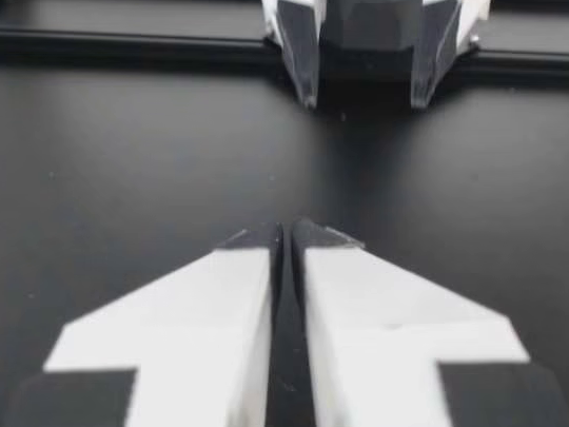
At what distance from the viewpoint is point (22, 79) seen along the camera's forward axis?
2.008ft

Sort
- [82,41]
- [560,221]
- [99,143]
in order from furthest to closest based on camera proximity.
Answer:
1. [82,41]
2. [99,143]
3. [560,221]

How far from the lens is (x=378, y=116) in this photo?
1.817ft

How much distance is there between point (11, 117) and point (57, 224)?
0.506ft

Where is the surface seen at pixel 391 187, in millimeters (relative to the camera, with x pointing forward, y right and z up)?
(484, 77, 19)

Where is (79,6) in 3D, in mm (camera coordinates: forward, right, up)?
(727, -222, 224)

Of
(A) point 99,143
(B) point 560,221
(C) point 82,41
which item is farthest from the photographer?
(C) point 82,41

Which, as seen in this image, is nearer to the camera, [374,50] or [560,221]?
[560,221]

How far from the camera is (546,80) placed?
0.593 meters

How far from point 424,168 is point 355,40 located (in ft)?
0.538

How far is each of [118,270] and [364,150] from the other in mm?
208

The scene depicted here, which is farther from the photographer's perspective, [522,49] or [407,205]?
[522,49]

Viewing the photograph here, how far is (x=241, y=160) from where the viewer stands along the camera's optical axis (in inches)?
20.19

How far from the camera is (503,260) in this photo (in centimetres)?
42.5

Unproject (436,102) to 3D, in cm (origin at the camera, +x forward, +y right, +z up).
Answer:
(56.8, 12.9, 9.4)

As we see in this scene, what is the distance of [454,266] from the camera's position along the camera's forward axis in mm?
423

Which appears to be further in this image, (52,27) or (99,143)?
(52,27)

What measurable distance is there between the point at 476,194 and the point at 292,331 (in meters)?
0.179

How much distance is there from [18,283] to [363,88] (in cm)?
32.7

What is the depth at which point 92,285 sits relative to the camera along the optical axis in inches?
16.48

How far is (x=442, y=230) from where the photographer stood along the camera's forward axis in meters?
0.448

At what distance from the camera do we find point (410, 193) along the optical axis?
478mm

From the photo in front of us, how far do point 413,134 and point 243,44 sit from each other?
190 millimetres
